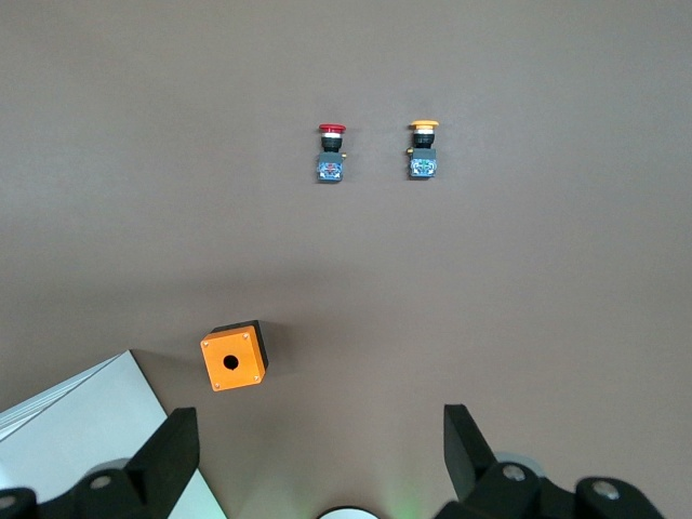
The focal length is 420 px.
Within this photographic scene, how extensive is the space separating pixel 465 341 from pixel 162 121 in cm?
55.9

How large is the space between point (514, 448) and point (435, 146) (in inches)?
19.73

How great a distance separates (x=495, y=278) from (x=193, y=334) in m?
0.475

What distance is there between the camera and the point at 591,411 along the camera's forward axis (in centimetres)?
67.0

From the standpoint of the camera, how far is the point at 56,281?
2.095ft

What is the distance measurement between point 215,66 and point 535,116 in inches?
18.20

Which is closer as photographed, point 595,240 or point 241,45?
point 241,45

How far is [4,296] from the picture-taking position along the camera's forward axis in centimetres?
64.2

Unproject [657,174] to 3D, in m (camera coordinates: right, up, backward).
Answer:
(0.455, 0.128, -0.610)

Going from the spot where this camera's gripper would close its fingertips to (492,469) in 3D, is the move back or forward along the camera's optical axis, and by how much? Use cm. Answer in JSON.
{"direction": "back", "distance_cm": 5.6}

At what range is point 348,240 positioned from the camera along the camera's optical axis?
0.628 metres

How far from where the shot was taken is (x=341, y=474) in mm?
690

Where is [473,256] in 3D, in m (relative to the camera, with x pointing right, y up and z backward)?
(0.188, 0.007, -0.631)

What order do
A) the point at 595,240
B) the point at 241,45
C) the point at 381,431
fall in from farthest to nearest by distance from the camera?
the point at 381,431 > the point at 595,240 > the point at 241,45

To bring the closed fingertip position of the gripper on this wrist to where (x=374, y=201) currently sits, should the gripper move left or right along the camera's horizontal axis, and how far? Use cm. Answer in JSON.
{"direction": "right", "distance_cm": 4.9}

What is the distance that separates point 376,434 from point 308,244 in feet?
1.074

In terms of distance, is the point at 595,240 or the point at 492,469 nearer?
the point at 492,469

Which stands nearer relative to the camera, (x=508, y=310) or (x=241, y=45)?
(x=241, y=45)

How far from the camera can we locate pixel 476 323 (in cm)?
64.8

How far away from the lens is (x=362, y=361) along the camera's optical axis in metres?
0.659

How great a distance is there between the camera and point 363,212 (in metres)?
0.621

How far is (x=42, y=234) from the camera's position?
2.058 feet

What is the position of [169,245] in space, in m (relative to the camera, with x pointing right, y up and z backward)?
(-0.271, 0.023, -0.630)

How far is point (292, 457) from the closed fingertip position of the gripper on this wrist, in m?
0.591

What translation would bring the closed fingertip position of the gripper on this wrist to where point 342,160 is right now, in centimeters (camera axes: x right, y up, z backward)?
(0.2, 20.0, -41.9)

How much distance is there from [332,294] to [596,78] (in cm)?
49.1

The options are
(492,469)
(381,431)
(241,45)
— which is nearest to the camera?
(492,469)
